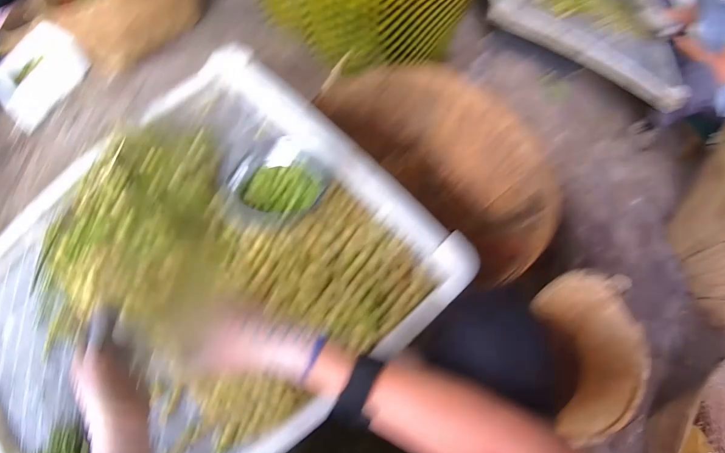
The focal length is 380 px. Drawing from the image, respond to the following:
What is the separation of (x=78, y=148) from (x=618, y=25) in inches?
68.50

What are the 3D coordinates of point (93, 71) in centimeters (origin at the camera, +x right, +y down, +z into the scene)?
(-97.6, -58.6, 103.1)

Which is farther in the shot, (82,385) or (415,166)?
(415,166)

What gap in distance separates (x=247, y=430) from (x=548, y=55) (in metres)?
1.523

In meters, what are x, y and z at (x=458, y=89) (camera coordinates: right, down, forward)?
(0.243, -0.344, 0.876)

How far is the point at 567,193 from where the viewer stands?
963 millimetres

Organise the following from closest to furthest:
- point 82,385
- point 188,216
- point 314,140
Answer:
point 82,385
point 188,216
point 314,140

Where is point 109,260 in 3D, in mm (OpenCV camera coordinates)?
(-339, 44, 419)

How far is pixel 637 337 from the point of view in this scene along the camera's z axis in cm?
57.4

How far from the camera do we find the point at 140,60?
111.7 cm

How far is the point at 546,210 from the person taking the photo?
2.323 feet

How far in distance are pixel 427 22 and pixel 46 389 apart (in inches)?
42.86

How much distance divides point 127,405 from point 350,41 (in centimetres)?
81.0

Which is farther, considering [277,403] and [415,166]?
[415,166]

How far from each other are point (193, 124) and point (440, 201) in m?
0.618

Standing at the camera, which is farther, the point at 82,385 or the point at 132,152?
the point at 132,152

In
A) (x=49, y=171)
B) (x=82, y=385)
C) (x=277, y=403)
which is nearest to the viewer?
(x=82, y=385)

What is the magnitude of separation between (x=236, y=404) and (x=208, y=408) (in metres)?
0.040

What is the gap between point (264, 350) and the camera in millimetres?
298

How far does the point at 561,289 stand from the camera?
66.4 cm

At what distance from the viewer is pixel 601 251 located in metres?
0.920

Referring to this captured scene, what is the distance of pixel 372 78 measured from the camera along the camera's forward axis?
85.2 cm

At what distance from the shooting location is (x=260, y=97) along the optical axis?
0.620m
